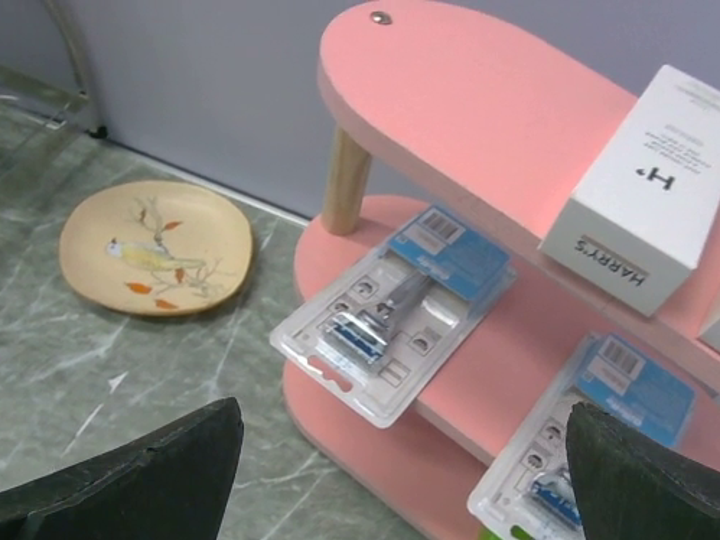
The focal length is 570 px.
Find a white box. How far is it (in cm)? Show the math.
Pixel: (631, 230)
Edges: (601, 152), (712, 221)
Apparent size = sqrt((712 - 601)^2 + (221 - 152)^2) = 131 px
Actual size: about 5.5 cm
Distance = focal length * actual size / apparent size = 570 * 5.5 / 131 = 23.9 cm
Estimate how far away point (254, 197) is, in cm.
74.0
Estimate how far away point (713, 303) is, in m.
0.254
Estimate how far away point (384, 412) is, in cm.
37.4
